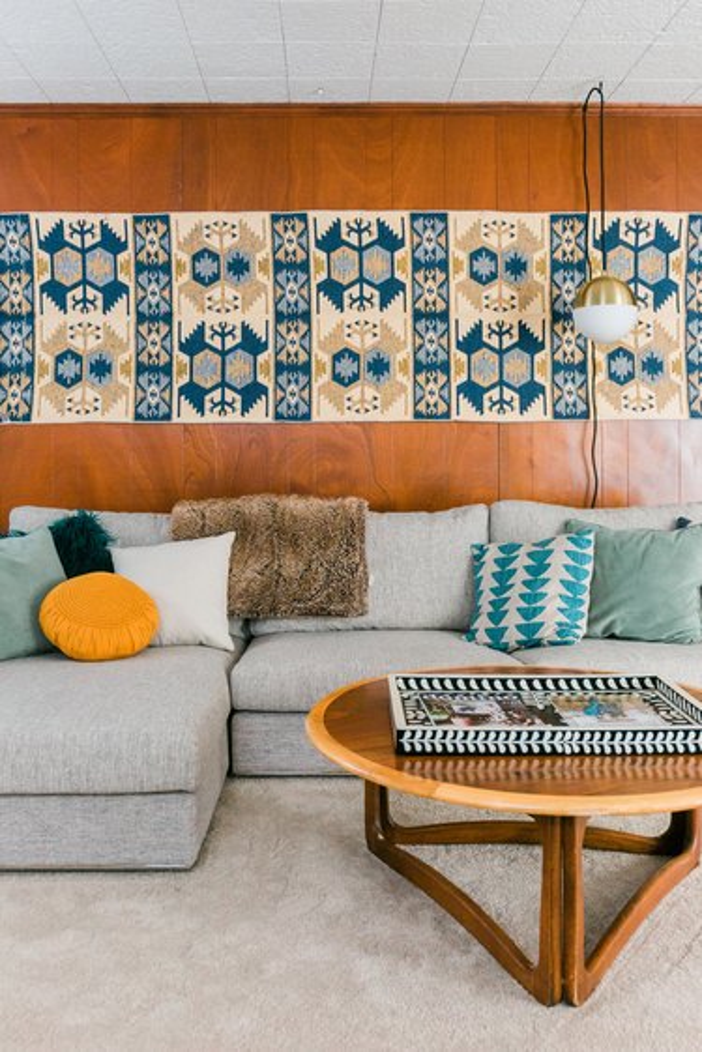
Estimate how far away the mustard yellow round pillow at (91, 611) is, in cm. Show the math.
Opposite edges: (39, 617), (159, 617)
True size ≈ 36.1 cm
Size in pixels = 159 - 39 = 120 px
Focal length ≈ 820 px
Distance = focal length * true size / size in pixels = 820 * 36.1 / 120 = 246.7 cm
